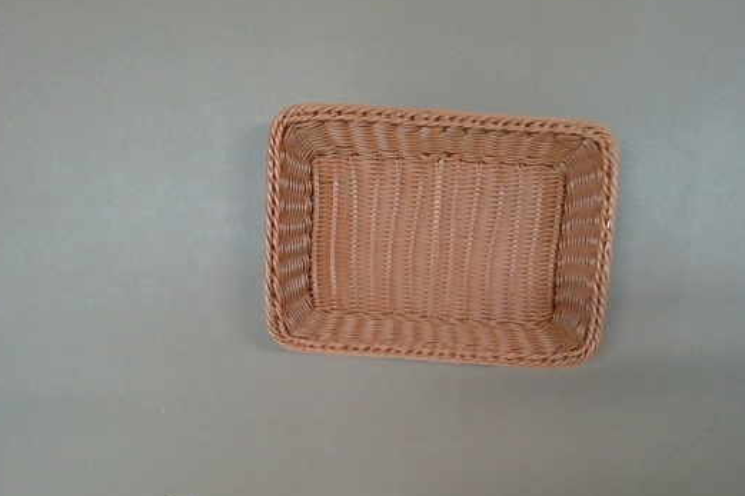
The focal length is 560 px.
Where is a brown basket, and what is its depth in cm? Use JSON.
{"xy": [432, 235], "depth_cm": 60.9}
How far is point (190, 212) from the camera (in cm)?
61.0
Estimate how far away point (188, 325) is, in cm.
62.9
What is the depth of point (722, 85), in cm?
58.5
